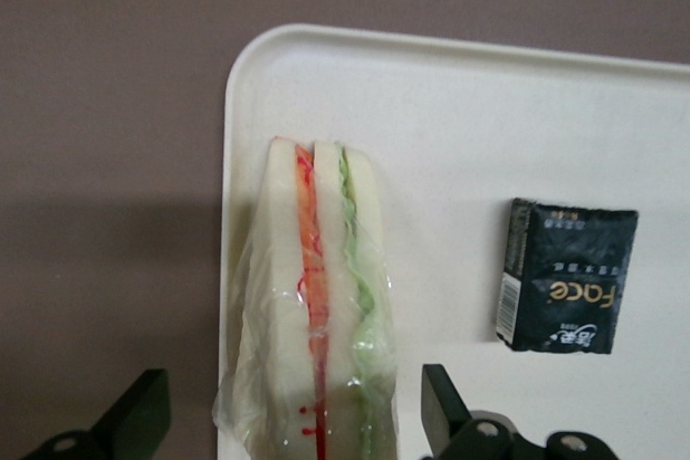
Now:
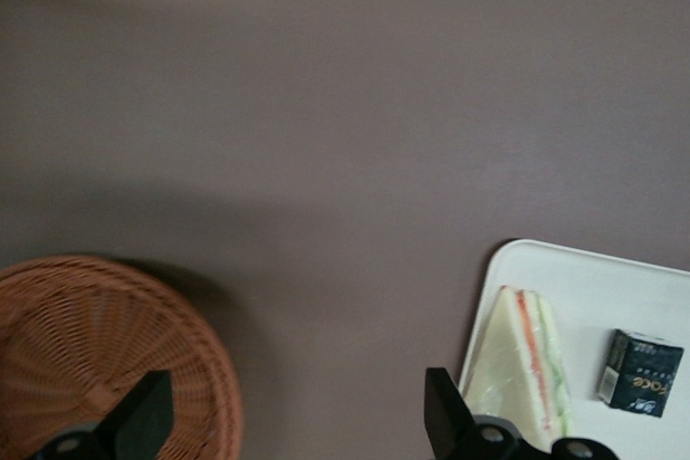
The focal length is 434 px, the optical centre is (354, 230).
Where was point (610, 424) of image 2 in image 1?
[525, 381]
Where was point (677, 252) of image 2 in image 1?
[607, 30]
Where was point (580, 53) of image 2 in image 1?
out of view
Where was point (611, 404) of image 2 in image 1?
[514, 344]
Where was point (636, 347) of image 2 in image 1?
[548, 221]
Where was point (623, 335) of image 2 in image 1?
[523, 204]
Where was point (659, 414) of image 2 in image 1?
[606, 349]
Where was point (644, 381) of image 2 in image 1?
[571, 287]
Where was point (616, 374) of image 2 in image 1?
[518, 284]
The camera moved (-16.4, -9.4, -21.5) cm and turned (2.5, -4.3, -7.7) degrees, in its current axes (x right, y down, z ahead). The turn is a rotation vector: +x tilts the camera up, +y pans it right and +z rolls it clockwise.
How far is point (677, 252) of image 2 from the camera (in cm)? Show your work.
Match in image 1: (607, 30)
Lens distortion: small
Without the rotation = (607, 30) rotated by (-2.5, 4.3, 7.7) degrees = (672, 82)
Disparity in y = 82 - 252 = -170 px
Pixels from centre = 82 - 230 = -148 px
Depth = (focal length · move down - pixels from centre · move ahead) / disparity = (434 · (-9.4) - (-148) · (-21.5)) / (-170) = (-4079.6 - 3182) / (-170) = -7261.6 / (-170) = 42.7 cm
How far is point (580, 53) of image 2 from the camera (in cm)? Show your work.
Match in image 1: out of view, so can't triangulate
Estimated depth ≈ 40.3 cm
